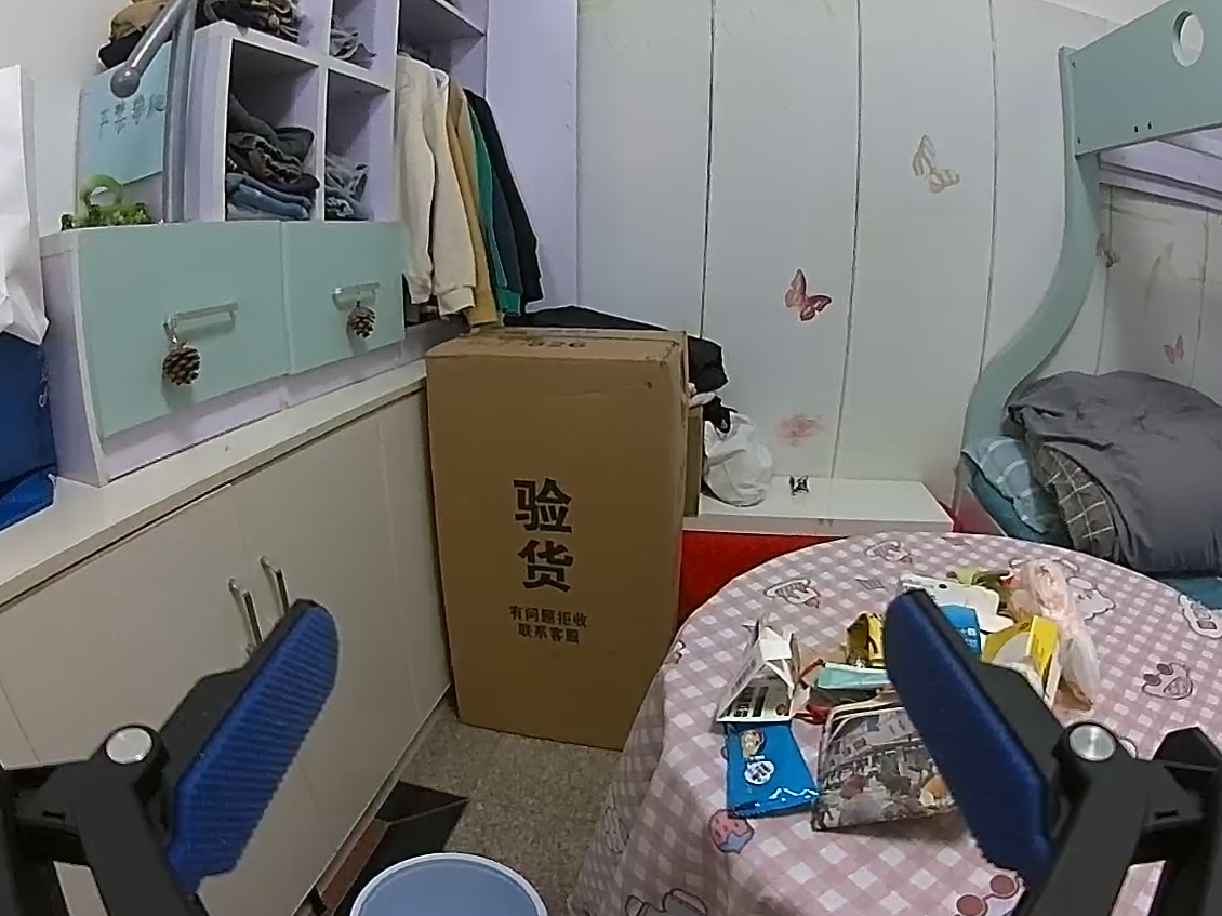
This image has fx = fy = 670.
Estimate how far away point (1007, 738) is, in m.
0.068
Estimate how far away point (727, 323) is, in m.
1.732
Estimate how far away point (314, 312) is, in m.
0.981
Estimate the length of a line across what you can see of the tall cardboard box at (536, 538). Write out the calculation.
Real span ~ 45.0 cm
Opposite edges: (438, 538), (678, 538)
Apparent span = 678 - 438 = 240 px
